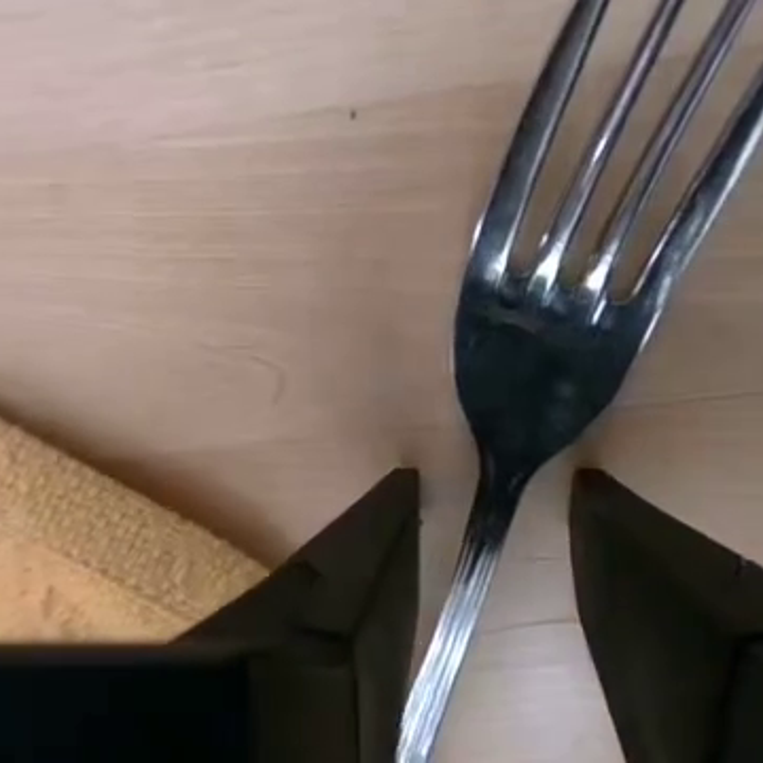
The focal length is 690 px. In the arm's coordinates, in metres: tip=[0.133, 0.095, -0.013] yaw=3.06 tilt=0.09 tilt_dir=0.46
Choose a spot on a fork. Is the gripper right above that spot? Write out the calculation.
Fork: at (556, 348)
Spot straight below the gripper: (503, 493)
Gap right in the image ≈ 0.006 m
Gap up in the image ≈ 0.028 m
Image right, in the arm's axes = (cos(yaw), sin(yaw)) = (cos(3.06), sin(3.06)) = (-0.997, 0.082)
Image up, in the arm's axes = (-sin(yaw), cos(yaw)) = (-0.082, -0.997)
Move = gap right · image right + gap up · image up = 0.006 · (-0.997, 0.082) + 0.028 · (-0.082, -0.997) = (-0.008, -0.027) m
Target = tip + move = (0.133, 0.095) + (-0.008, -0.027) = (0.125, 0.068) m
Length of the move = √((-0.008)² + (-0.027)²) = 0.028 m
Lined up (within 0.02 m)? 0.028 ≥ 0.02, so no
